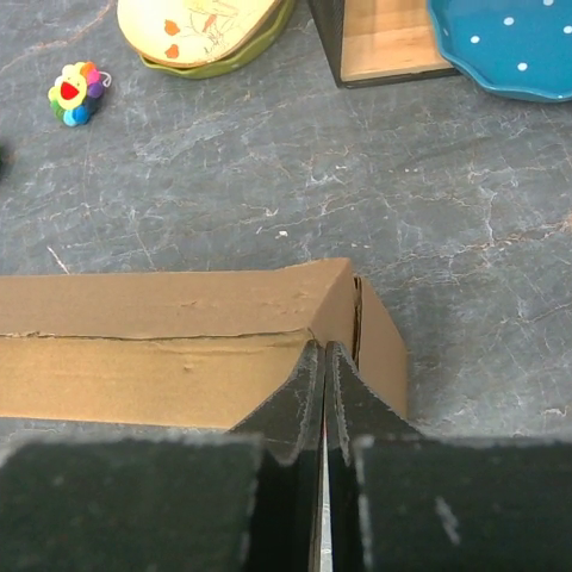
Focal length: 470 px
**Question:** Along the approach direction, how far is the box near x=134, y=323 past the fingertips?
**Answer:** Looks like 0.029 m.

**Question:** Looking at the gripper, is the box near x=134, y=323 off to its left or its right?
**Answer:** Pretty sure it's left.

